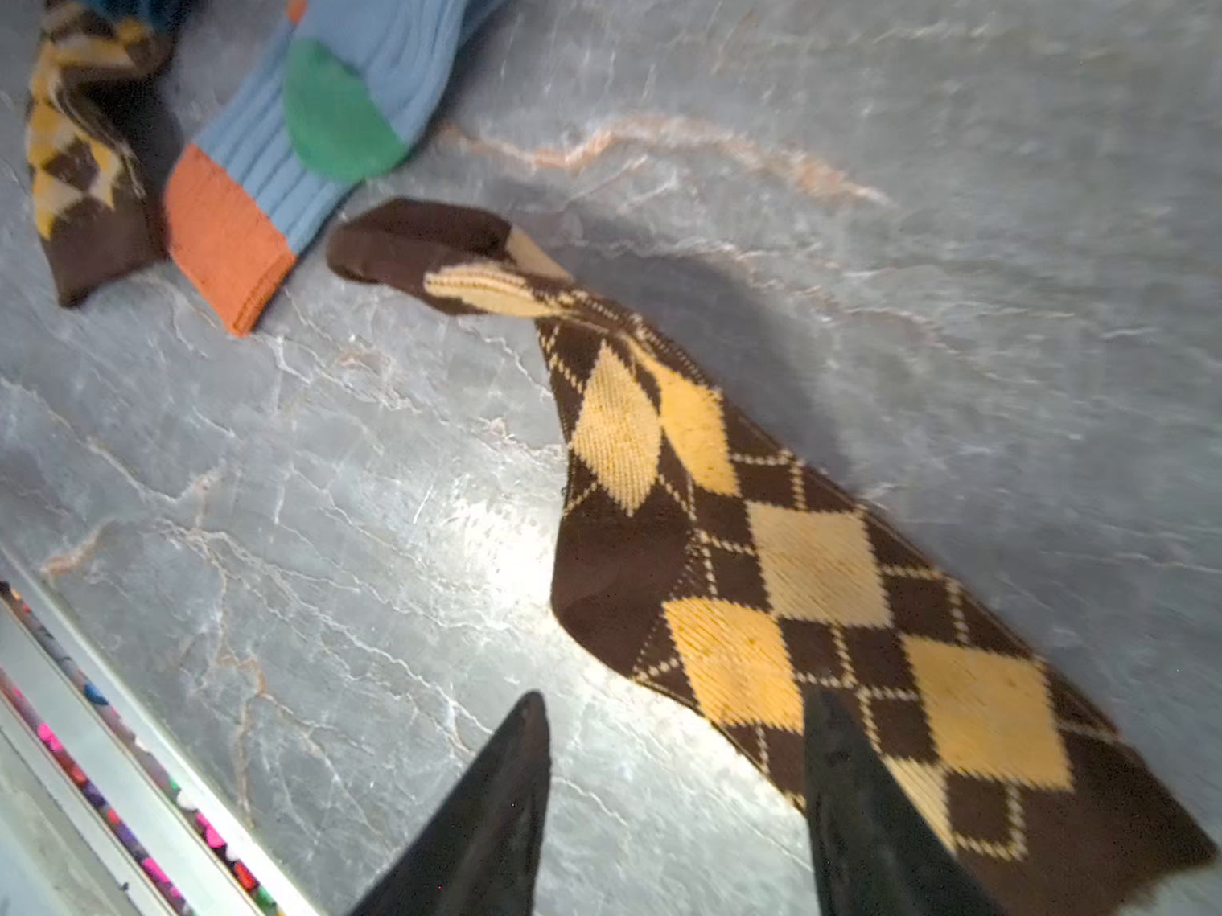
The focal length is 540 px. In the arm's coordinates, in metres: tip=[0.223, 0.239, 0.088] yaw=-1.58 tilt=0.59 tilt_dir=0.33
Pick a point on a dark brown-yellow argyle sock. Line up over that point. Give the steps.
Dark brown-yellow argyle sock: pixel (774, 552)
Where the gripper would land: (724, 625)
Offset right in the picture: about 0.015 m
Offset up in the picture: about 0.020 m
Picture right, in the arm's axes = (cos(yaw), sin(yaw)) = (cos(-1.58), sin(-1.58)) = (-0.009, -1.000)
Picture up, in the arm's axes = (-sin(yaw), cos(yaw)) = (1.000, -0.009)
Move = offset right * picture right + offset up * picture up = 0.015 * (-0.009, -1.000) + 0.020 * (1.000, -0.009) = (0.020, -0.015) m
Goal = tip + move = (0.223, 0.239) + (0.020, -0.015) = (0.243, 0.224) m
Length of the move = sqrt(0.020^2 + (-0.015)^2) = 0.025 m
Lined up already (within 0.02 m)? 0.025 >= 0.02, so no
